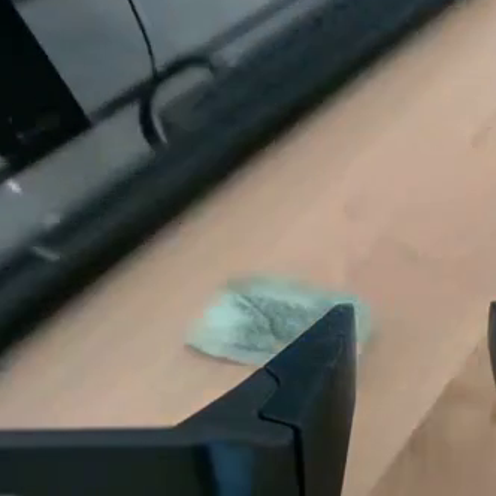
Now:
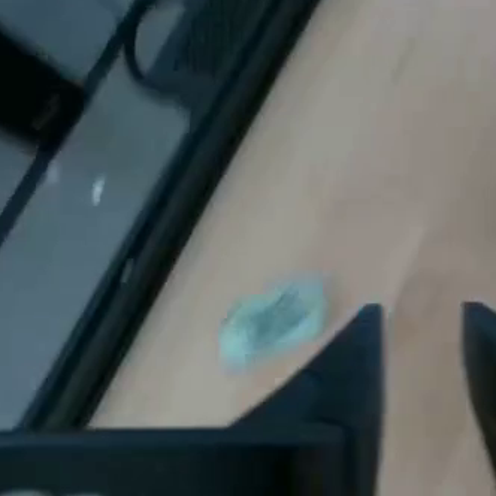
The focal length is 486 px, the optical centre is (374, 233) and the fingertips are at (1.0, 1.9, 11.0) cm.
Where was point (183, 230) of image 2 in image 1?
[150, 225]
